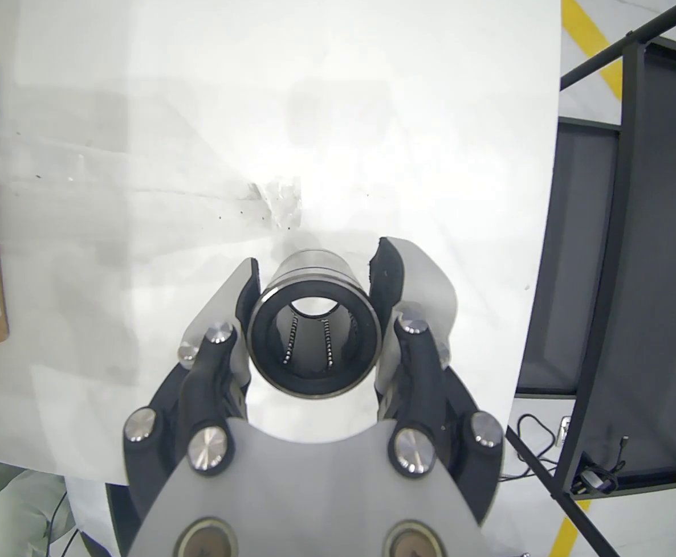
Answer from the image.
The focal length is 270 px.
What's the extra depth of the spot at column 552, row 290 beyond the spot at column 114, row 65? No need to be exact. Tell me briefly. Just about 639 mm.
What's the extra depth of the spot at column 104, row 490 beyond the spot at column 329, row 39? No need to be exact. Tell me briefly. Just about 327 mm.
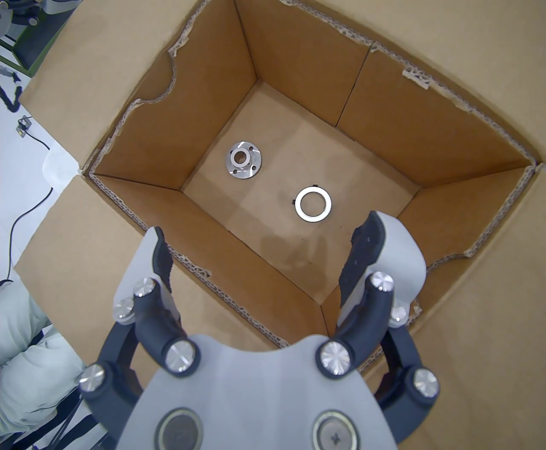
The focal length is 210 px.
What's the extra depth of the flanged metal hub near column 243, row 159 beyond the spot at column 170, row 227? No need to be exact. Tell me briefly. Just about 105 mm.
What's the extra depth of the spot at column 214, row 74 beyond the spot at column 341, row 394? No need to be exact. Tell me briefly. Just about 184 mm.
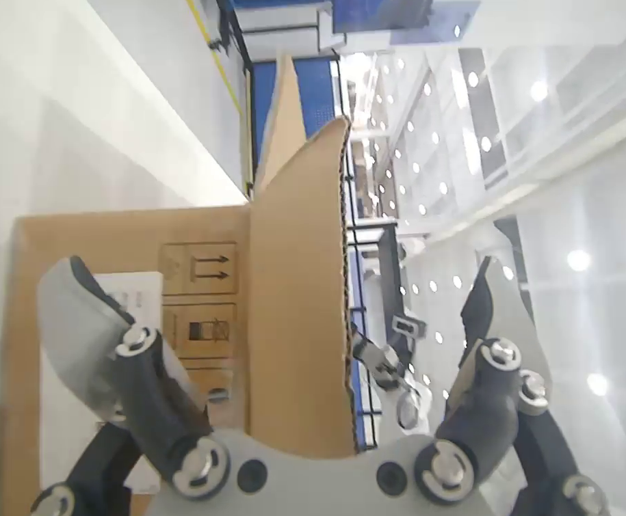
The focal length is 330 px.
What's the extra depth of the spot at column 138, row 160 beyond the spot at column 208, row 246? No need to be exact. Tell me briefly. Just about 167 mm.
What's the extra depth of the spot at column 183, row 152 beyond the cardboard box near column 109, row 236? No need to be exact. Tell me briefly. Just about 283 mm.
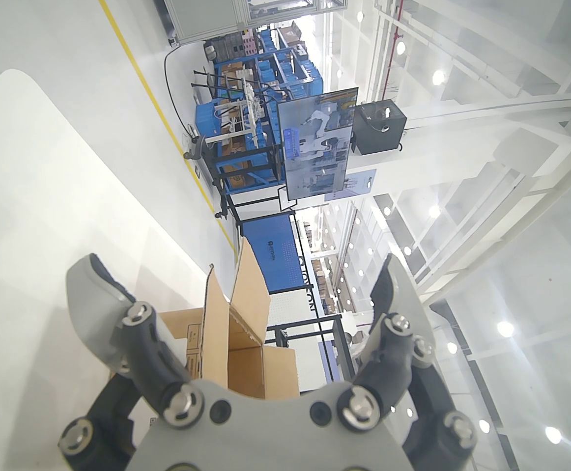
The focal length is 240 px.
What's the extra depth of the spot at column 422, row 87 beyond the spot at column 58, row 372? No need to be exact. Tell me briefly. Just about 4105 mm.
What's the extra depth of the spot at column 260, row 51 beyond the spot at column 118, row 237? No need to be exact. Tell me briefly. Just about 4093 mm.
